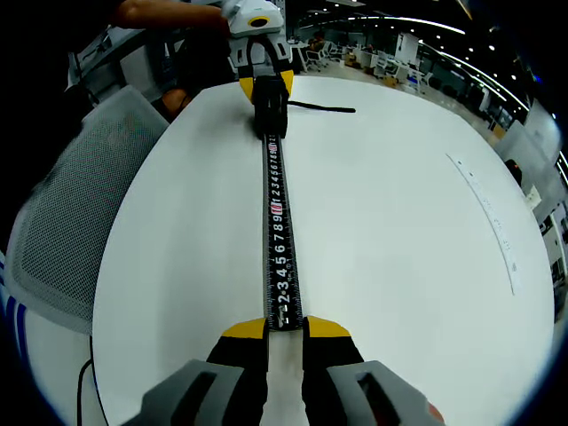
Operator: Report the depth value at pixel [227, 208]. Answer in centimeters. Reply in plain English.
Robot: Depth: 18.4 cm.
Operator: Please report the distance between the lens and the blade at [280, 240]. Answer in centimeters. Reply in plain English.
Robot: Depth: 15.2 cm.
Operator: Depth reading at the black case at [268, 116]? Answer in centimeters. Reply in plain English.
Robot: That's 21.8 cm.
